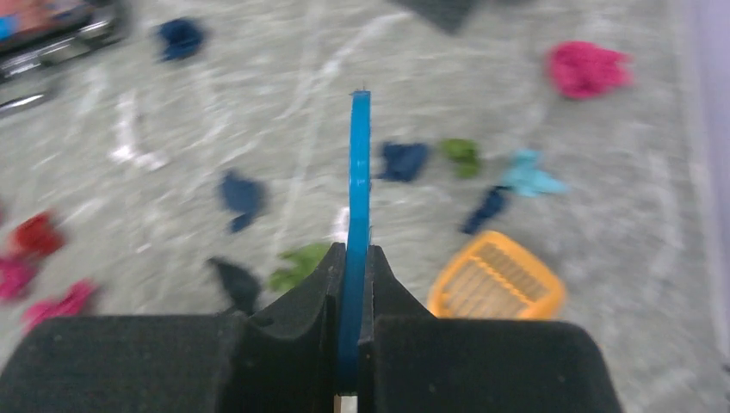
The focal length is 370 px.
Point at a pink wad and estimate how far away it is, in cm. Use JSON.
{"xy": [16, 271], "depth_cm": 39.1}
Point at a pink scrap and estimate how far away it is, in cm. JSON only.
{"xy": [586, 72], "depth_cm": 36.3}
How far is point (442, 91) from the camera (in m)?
0.40
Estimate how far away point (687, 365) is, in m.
0.37
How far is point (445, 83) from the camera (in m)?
0.40
